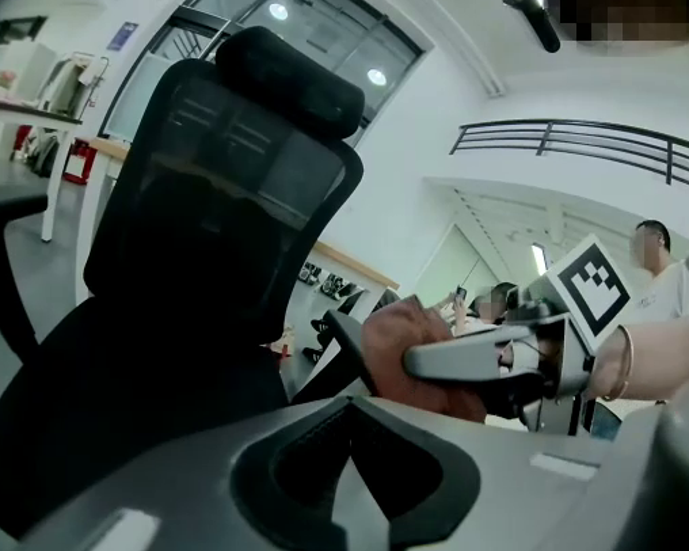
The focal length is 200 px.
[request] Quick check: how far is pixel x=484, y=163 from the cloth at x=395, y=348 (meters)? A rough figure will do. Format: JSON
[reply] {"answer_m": 3.0}
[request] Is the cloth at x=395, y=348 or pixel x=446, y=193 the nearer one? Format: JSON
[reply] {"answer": "cloth at x=395, y=348"}
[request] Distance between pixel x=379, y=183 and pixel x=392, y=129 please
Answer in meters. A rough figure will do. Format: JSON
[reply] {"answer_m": 0.8}
